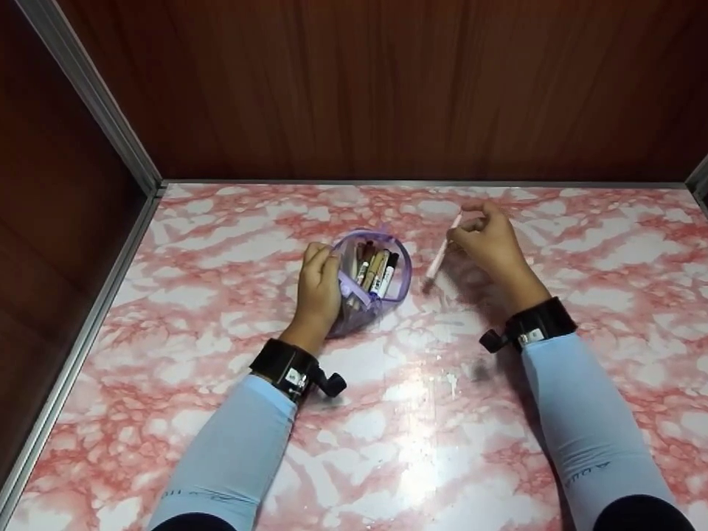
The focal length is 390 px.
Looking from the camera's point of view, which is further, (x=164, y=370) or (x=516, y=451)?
(x=164, y=370)

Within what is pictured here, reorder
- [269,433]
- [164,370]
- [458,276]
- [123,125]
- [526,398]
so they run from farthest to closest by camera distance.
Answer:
[123,125]
[458,276]
[164,370]
[526,398]
[269,433]

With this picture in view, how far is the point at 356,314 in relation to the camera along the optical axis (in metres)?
0.60

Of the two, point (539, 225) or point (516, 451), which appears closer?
point (516, 451)

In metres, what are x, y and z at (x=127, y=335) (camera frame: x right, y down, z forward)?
(-0.362, 0.112, 0.649)

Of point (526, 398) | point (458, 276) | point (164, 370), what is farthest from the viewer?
point (458, 276)

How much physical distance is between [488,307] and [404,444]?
26.3cm

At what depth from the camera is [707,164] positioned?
0.77 meters

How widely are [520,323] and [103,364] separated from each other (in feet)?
2.03

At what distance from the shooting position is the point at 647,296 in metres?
0.63

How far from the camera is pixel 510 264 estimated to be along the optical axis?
1.768ft

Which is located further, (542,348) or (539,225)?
(539,225)

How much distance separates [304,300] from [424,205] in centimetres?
34.1

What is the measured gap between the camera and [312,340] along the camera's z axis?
56.8 cm

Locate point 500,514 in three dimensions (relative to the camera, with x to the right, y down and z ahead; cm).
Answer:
(18.1, 30.8, 46.7)

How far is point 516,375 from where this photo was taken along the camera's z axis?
56.6 cm

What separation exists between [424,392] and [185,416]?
342 millimetres

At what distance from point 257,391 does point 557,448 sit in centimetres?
38.7

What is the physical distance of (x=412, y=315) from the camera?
25.06 inches

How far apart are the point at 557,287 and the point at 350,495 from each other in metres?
0.47

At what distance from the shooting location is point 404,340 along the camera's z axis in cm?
61.2

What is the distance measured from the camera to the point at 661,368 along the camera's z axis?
55.8cm

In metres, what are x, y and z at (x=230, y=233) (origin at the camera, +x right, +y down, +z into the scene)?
(-0.235, -0.060, 0.763)
